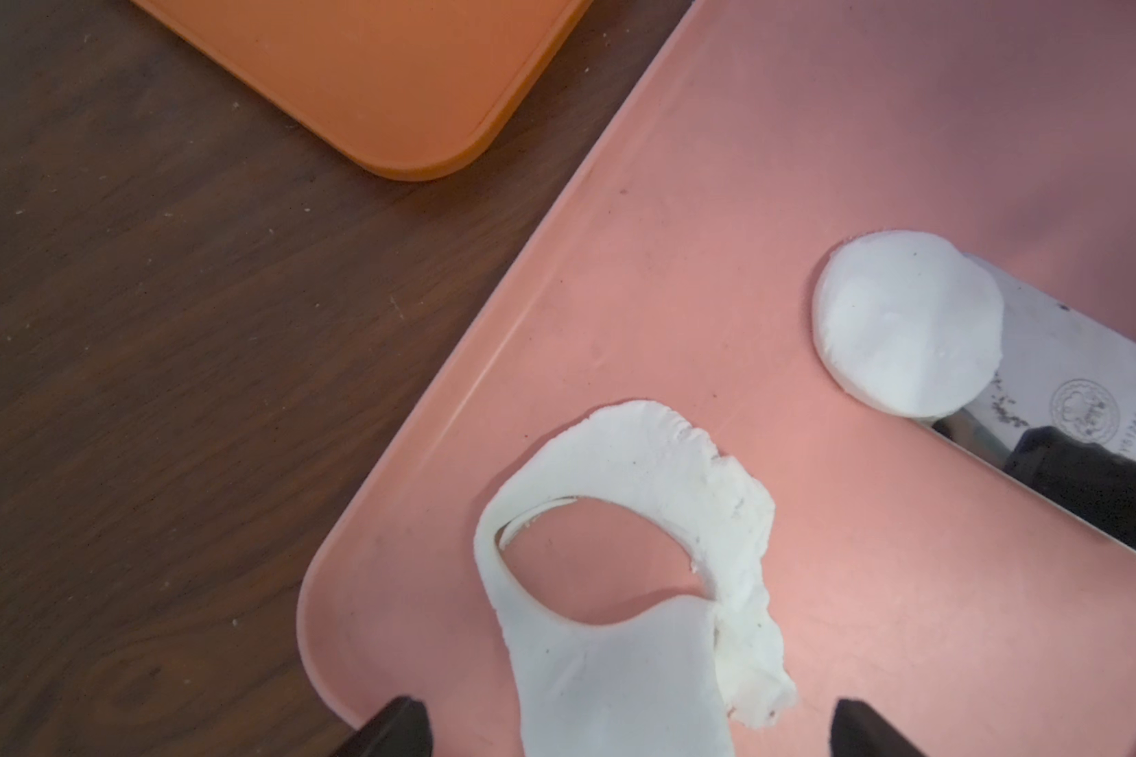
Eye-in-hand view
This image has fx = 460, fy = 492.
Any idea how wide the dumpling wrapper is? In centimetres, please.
about 6.4 centimetres

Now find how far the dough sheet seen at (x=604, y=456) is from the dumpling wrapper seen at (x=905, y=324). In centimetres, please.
about 11.5 centimetres

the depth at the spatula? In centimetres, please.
about 15.8 centimetres

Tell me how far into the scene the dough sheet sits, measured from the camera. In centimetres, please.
about 16.0 centimetres

